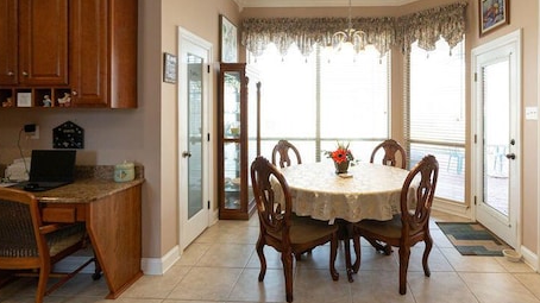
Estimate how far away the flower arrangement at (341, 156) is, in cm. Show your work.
Edge pixels: (334, 148), (348, 172)
Actual span ≈ 25.9 cm
Span in pixels = √((348 - 334)² + (172 - 148)²) = 28 px
Focal length ≈ 320 px
Distance = focal length × actual span / span in pixels = 320 × 25.9 / 28 = 296.0 cm
